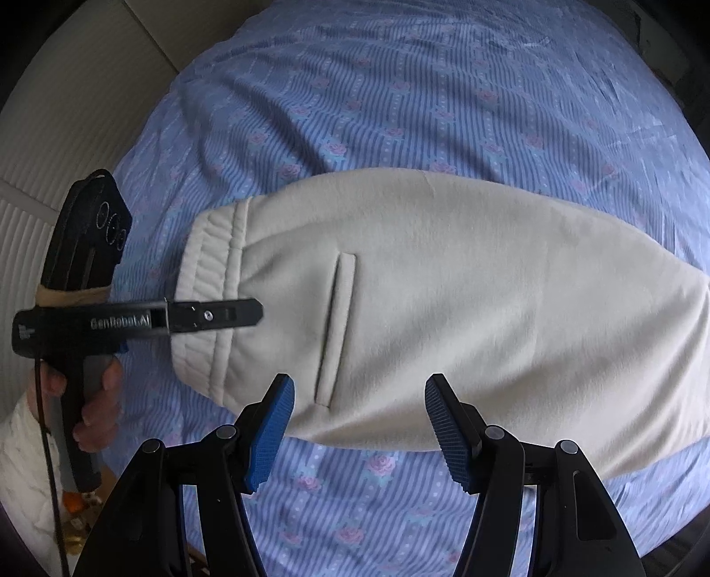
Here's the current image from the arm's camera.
(1) What's the spatial distance between the spot at pixel (514, 387) and the spot at pixel (275, 215) in mm?
Solution: 210mm
(2) Depth ordering question: the spot at pixel (162, 372) in front of the spot at pixel (514, 387) relative to the camera? (yes/no)
Solution: no
(3) Judging from the image, how far is the spot at pixel (154, 222) from the spot at pixel (329, 357) in mm?
Solution: 297mm
(4) Which has the lower depth value, the spot at pixel (559, 263) or the spot at pixel (154, 222)?
Solution: the spot at pixel (559, 263)
(5) Compute the depth of the spot at pixel (275, 215) in camera coordinates. I need it in mm.
Solution: 178mm
(6) What's the distance to the spot at pixel (308, 383) from the camera position in mm?
Solution: 176mm
(7) I'd like the distance from the camera to the spot at pixel (329, 357). I need it in mm.
Solution: 177mm
(8) The spot at pixel (308, 383) is how far from the spot at pixel (162, 372) in mm?
Solution: 191mm
